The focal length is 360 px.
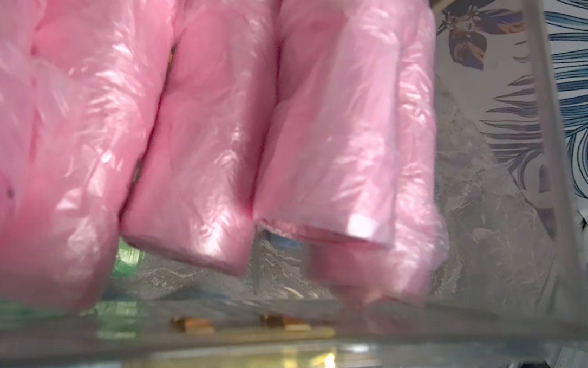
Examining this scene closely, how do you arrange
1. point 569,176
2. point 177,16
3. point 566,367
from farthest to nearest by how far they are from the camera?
point 569,176, point 566,367, point 177,16

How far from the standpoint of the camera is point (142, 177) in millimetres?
95

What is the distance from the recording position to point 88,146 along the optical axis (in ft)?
0.263

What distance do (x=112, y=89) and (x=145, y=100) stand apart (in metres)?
0.010

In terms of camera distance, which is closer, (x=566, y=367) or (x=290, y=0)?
(x=290, y=0)

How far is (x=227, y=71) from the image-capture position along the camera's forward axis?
0.104m

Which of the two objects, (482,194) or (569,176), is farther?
(569,176)

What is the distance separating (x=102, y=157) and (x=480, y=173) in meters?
0.477

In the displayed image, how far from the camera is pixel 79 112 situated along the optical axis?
80 mm

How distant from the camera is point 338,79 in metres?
0.098

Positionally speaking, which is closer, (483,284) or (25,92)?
(25,92)

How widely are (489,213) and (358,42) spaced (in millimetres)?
429

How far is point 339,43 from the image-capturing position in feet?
0.327

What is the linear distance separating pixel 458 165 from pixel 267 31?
40.6cm

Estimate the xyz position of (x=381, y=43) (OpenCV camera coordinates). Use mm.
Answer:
(21, -35, 104)

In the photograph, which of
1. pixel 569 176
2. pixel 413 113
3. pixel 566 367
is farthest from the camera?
pixel 569 176

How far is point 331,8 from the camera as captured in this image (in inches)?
4.11

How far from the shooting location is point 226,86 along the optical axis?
0.103 m

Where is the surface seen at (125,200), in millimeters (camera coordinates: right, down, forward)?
(-46, 4, 92)

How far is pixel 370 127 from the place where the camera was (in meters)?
0.097

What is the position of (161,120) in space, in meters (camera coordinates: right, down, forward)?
(-0.039, -0.018, 0.102)

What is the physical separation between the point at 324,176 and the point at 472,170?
43.3 centimetres
